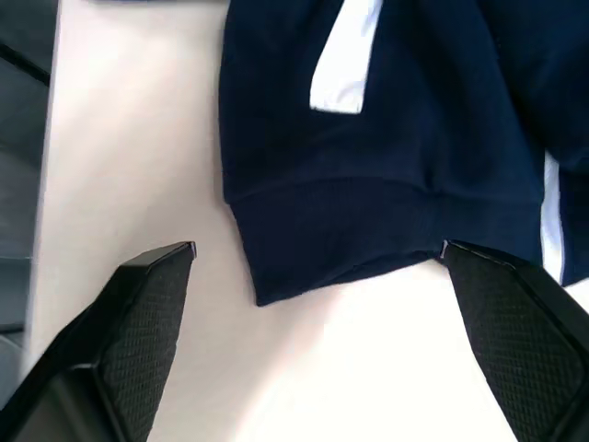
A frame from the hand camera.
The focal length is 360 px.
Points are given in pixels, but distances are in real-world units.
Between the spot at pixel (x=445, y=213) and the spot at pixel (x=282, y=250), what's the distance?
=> 7.4 cm
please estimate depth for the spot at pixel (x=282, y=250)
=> 15.1 cm
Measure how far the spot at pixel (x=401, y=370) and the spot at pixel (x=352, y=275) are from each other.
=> 5.3 cm
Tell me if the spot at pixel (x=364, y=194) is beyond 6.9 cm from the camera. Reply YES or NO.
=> YES
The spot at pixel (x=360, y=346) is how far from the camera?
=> 16.7 cm
